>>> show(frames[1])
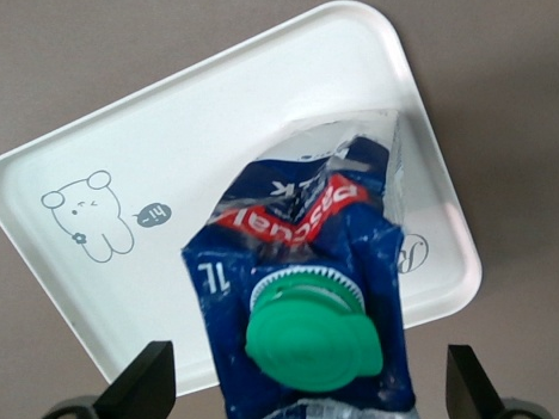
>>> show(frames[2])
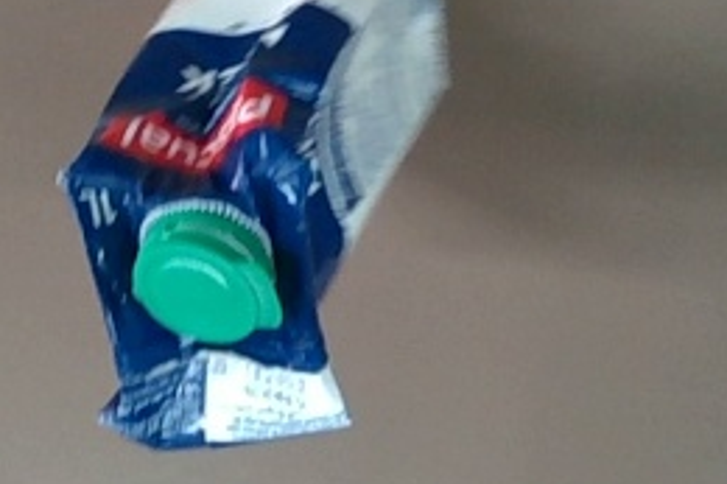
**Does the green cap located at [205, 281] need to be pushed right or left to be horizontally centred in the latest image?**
right

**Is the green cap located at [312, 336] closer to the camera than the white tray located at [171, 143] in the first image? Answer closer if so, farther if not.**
closer

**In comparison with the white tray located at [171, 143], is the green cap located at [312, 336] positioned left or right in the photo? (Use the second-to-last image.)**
right

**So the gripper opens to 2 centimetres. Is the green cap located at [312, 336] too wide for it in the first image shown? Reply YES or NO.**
YES

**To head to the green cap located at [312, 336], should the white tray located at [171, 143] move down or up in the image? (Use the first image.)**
down

